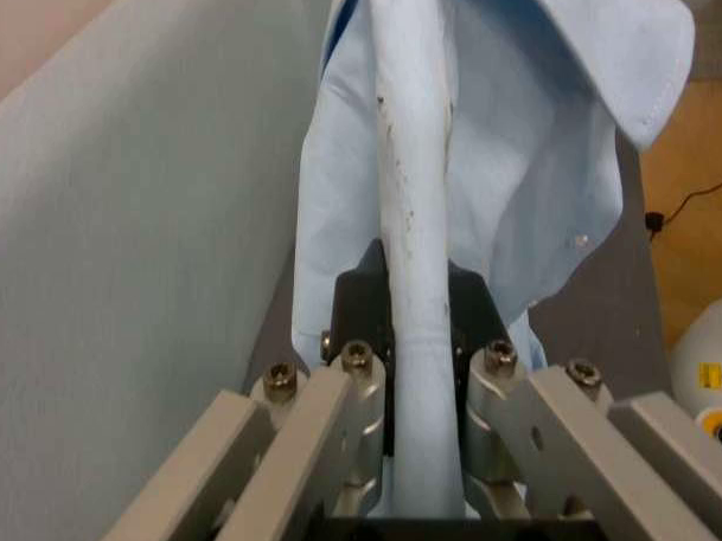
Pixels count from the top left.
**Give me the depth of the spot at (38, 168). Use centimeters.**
35.7 centimeters.

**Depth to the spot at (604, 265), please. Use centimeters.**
61.1 centimeters.

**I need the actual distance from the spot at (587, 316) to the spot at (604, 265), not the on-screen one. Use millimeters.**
85 millimeters.

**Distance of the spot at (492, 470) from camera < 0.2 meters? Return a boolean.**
True

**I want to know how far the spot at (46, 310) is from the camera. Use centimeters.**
35.7 centimeters.

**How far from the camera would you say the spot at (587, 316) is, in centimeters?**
57.3 centimeters.

